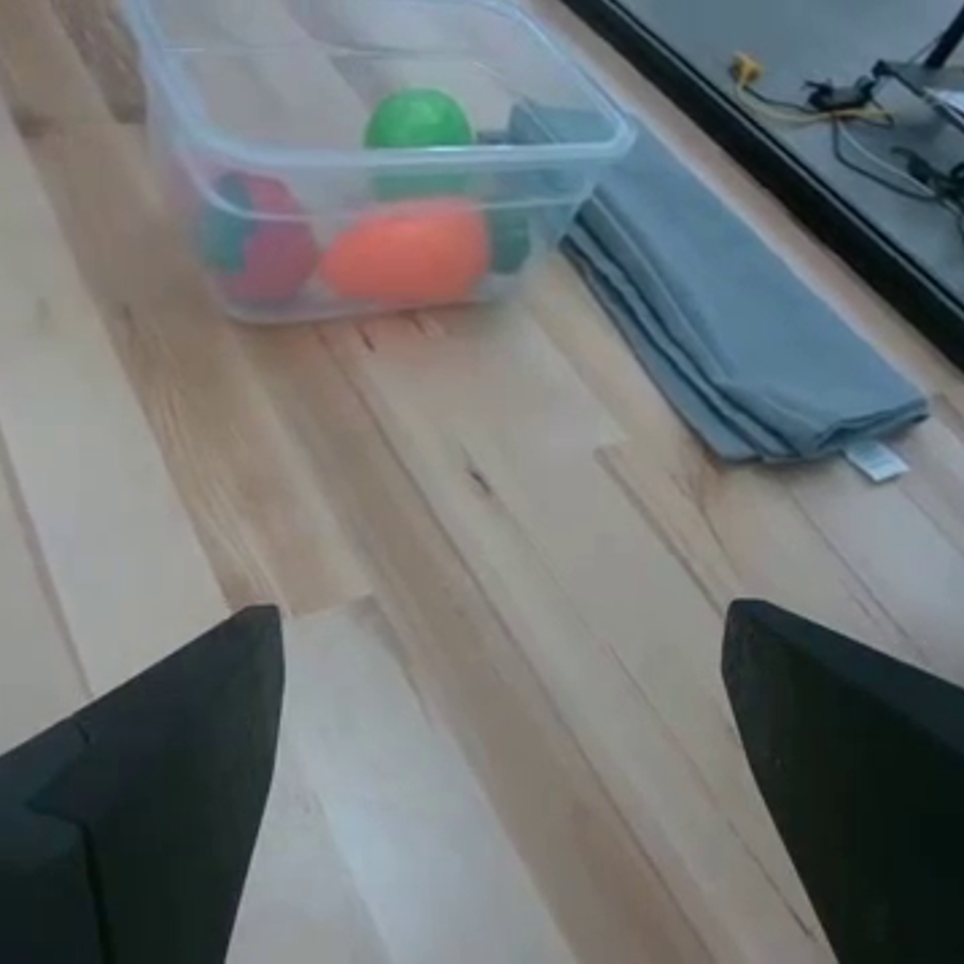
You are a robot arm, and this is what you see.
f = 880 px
1. Measured horizontally, which side edge of the photo is a longer distance from the red dimpled toy fruit at (254, 238): right or left?
A: right B: left
A: right
2. Would the red dimpled toy fruit at (254, 238) sit on the left once the photo is rotated through 180 degrees?
A: yes B: no
B: no
